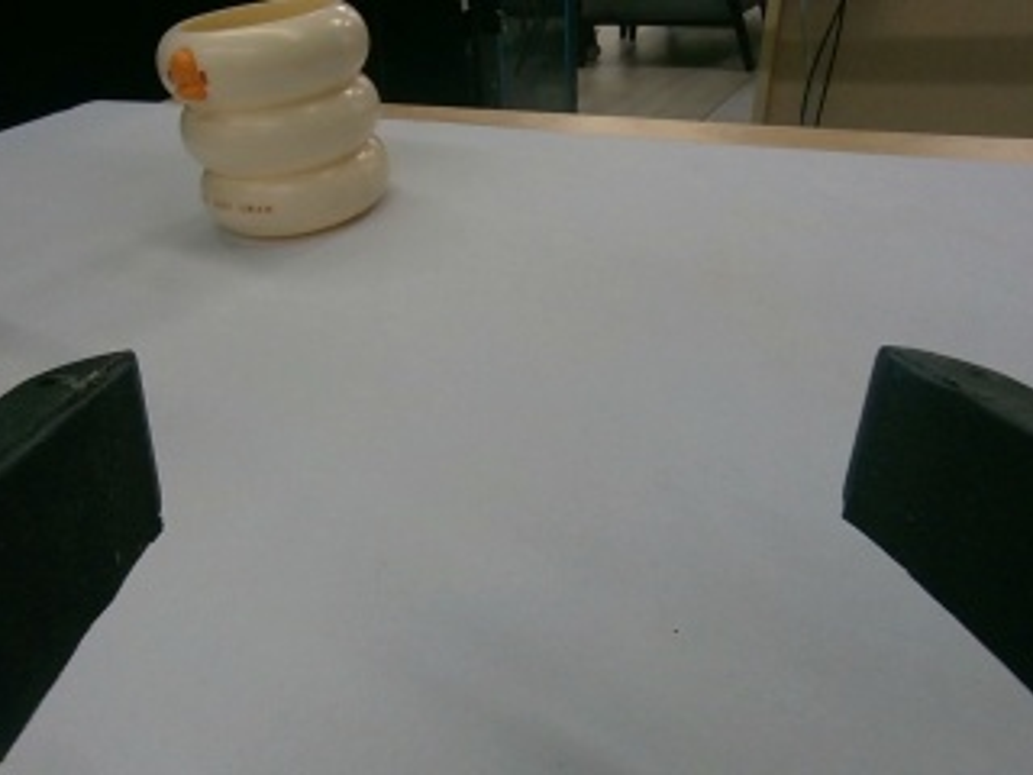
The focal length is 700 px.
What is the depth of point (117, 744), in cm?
15.1
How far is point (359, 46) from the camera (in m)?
0.335
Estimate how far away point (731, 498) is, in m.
0.185
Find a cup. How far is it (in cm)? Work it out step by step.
Pixel: (282, 124)
Opposite edges: (181, 135), (379, 102)
Span in pixels = √((379 − 181)² + (135 − 102)²) = 201 px
Physical span ≈ 9.8 cm
Distance = focal length × physical span ÷ span in pixels = 700 × 9.8 ÷ 201 = 34.1 cm
